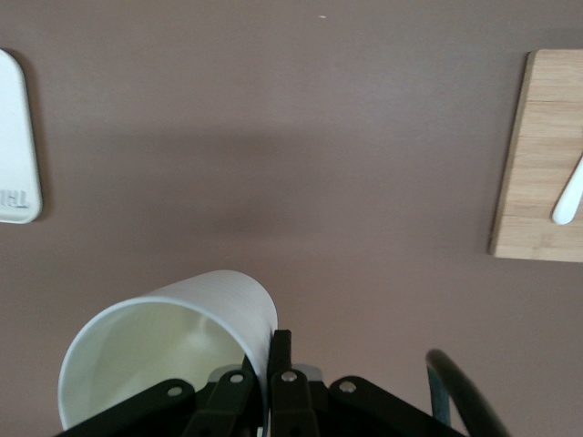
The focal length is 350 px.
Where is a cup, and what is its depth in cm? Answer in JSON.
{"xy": [195, 327], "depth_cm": 20.4}
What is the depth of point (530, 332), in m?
0.47
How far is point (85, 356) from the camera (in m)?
0.14
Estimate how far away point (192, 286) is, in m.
0.15
